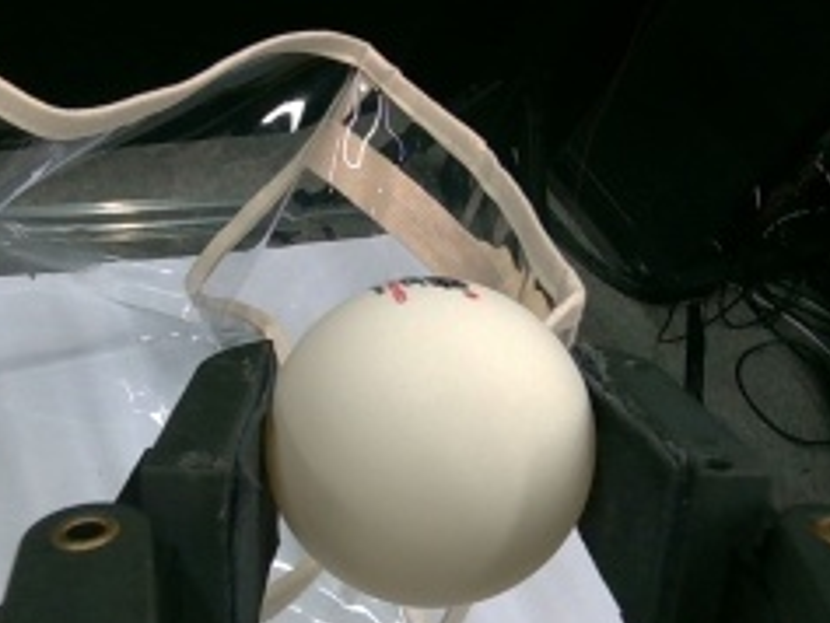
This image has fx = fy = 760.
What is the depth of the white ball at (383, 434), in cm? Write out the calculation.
Actual size ~ 3.6 cm
Endpoints: (271, 416), (588, 469)
Size in pixels = sqrt((588 - 271)**2 + (469 - 416)**2) = 321 px
Distance from the camera = focal length * actual size / size in pixels = 760 * 3.6 / 321 = 8.5 cm
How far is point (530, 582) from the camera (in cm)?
38.8
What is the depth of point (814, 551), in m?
0.063
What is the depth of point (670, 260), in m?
1.522
